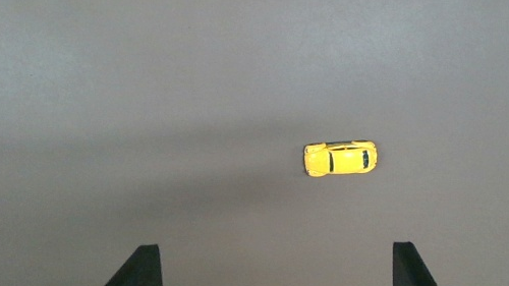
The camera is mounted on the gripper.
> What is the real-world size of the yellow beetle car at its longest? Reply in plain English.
The real-world length of the yellow beetle car comes to approximately 107 mm.
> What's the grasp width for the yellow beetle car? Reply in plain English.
To fit around the yellow beetle car, the fingers should spread 48 mm.
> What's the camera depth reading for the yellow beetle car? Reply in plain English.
The camera's distance to the yellow beetle car comes out to 565 mm.
